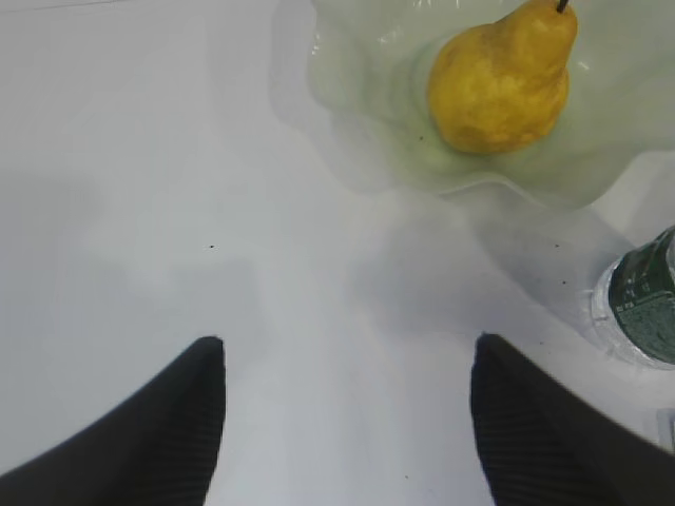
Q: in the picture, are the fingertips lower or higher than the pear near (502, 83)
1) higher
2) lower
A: 2
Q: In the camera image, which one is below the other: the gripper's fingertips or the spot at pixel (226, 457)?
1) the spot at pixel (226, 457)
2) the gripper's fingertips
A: 1
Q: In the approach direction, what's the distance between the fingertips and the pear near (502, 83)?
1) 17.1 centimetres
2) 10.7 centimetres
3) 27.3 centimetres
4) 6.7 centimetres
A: 1
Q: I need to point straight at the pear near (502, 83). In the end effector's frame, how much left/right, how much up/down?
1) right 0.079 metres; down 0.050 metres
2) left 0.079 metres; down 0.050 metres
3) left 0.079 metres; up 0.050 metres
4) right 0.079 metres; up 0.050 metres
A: 4
